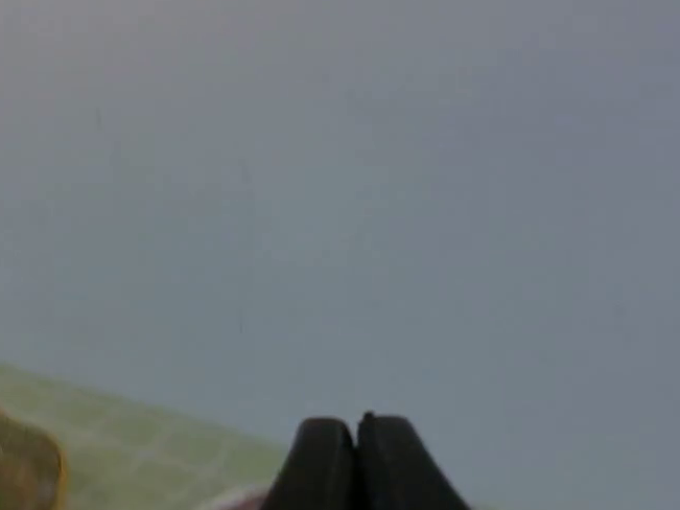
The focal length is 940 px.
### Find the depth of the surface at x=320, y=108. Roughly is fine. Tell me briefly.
That's 0.53 meters.

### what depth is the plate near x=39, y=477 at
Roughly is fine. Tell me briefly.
That's 0.48 meters.

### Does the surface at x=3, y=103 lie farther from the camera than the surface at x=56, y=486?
Yes.

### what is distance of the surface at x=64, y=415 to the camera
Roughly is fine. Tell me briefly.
I'd say 0.58 meters.

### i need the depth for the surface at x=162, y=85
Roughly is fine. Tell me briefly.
Looks like 0.57 meters.

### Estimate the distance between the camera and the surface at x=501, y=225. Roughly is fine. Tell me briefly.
0.51 meters, roughly.

